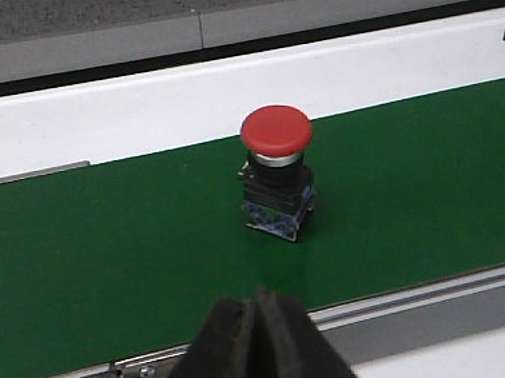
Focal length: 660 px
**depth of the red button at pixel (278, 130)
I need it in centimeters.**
It's about 34.2 centimeters away.

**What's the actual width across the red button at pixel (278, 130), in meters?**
About 0.037 meters, judging by the image.

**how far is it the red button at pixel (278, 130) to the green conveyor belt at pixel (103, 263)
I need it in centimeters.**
13.1 centimeters

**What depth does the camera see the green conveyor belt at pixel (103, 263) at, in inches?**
The green conveyor belt at pixel (103, 263) sits about 15.1 inches away.

